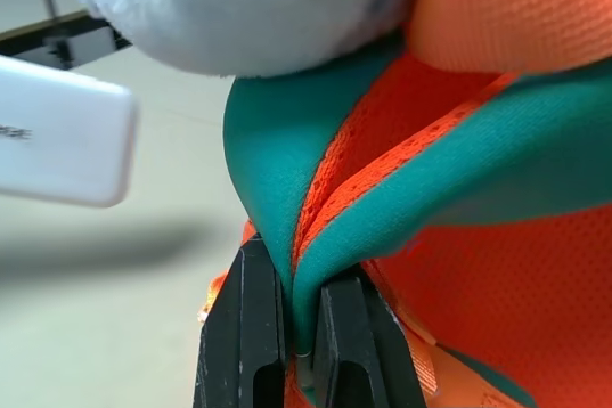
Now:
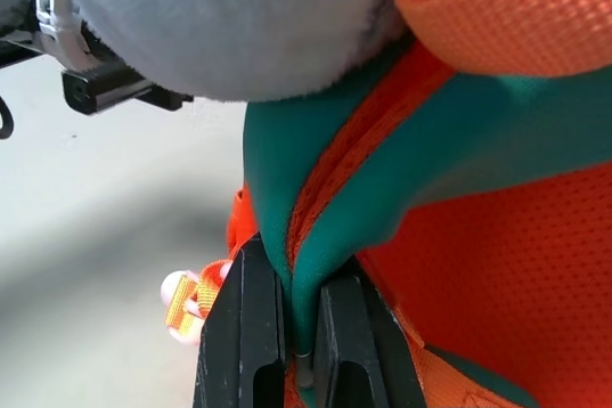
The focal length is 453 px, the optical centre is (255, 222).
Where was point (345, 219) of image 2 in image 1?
moved
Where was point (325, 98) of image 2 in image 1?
moved
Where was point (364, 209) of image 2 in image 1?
moved
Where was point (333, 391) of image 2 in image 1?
on the gripper
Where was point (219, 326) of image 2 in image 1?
on the gripper
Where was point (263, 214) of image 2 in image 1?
on the gripper
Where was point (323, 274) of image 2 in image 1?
on the gripper
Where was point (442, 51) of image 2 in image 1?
on the gripper
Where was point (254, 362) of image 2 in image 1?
on the gripper
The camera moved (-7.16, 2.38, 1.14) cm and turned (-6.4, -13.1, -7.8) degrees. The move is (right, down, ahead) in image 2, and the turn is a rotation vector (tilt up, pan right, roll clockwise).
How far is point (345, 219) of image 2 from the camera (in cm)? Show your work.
In image 1: it moved, so can't triangulate
Depth by eye ≈ 8.8 cm
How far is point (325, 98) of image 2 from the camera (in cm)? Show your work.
In image 1: it moved, so can't triangulate
Depth by eye ≈ 9.0 cm
